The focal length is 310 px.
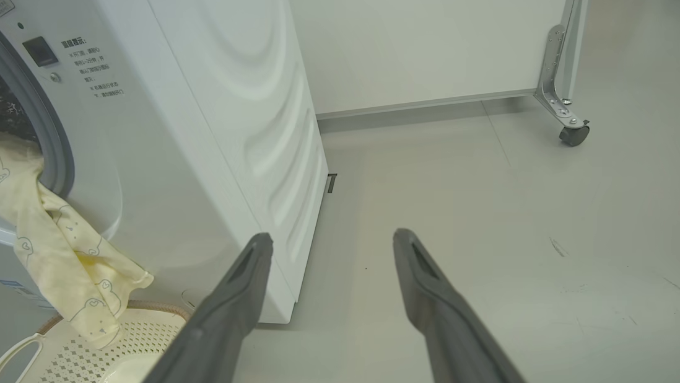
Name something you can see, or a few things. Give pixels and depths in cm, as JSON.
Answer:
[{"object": "washing machine", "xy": [210, 102], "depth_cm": 31.8}]

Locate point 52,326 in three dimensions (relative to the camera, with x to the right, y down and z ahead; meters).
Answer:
(-0.438, 0.205, 0.431)

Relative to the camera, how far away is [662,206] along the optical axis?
1.841 feet

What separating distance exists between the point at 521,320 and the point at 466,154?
17.61 inches

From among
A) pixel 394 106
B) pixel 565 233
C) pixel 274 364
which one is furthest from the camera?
pixel 394 106

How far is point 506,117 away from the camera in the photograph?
884 millimetres

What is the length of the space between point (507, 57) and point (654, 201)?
17.32 inches

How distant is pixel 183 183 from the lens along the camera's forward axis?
0.298m

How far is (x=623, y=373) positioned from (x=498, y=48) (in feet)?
2.259

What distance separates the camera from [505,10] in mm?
685

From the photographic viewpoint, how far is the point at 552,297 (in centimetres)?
47.4

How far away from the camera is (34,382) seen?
1.304 feet

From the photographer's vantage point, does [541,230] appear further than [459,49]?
No

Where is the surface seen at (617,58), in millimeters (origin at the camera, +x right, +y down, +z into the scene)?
(960, -461, 1030)

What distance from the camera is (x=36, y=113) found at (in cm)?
28.1

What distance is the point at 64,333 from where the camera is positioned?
1.457 feet

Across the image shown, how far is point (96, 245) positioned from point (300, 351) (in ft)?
1.073

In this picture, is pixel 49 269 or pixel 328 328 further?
pixel 328 328
